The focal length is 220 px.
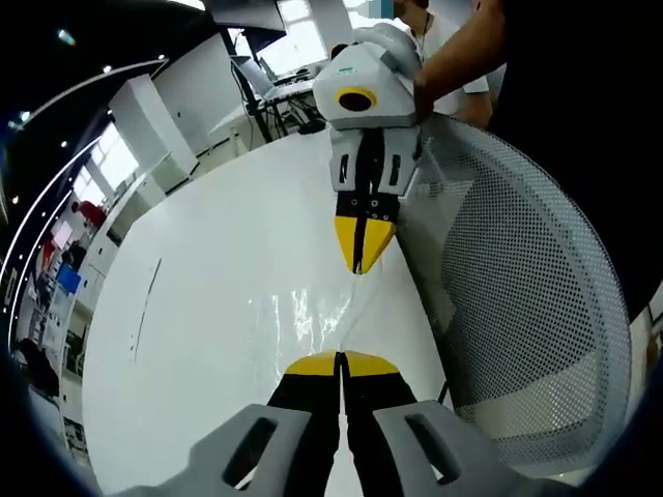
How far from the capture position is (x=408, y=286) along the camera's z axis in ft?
0.848

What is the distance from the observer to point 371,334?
0.235 m

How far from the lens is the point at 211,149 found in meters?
3.775

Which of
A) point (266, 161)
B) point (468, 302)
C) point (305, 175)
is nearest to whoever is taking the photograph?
point (468, 302)

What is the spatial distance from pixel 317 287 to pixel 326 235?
9.2 cm

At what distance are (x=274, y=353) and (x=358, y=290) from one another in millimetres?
137

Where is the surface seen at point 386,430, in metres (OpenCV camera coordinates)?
(0.015, 0.053, 0.047)

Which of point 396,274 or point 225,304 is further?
point 225,304

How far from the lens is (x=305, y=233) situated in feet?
1.197

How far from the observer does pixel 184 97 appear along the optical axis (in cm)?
280.3

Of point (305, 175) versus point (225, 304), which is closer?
point (225, 304)

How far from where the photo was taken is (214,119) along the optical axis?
3.412 m

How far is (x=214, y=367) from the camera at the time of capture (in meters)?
0.249

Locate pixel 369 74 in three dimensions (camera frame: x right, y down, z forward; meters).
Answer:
(0.020, -0.109, 0.103)

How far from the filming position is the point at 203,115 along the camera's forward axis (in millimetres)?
3256

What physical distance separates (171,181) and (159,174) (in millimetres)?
301

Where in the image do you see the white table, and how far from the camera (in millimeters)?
(197,311), 322 millimeters

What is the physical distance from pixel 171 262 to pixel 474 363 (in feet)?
2.101

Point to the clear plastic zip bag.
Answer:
[304, 311]
